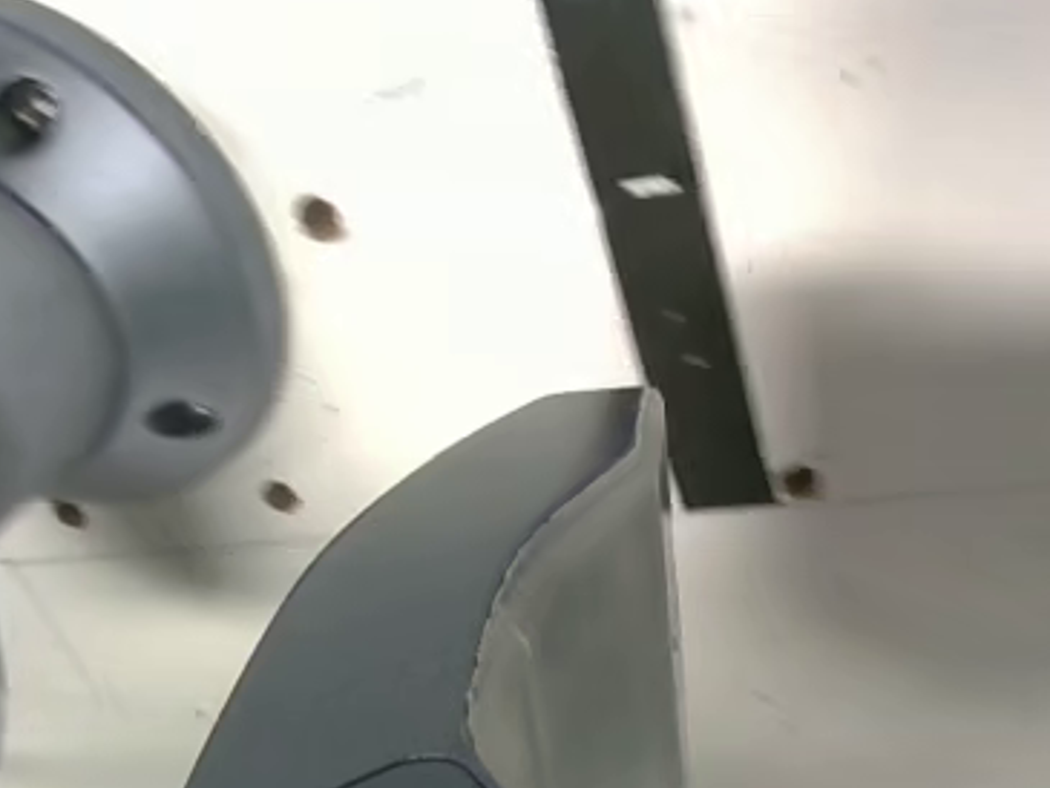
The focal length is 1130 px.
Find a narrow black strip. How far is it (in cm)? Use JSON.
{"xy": [625, 133], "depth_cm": 18.7}
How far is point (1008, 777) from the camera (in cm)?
26.0
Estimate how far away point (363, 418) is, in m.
0.233
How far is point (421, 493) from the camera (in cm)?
10.2
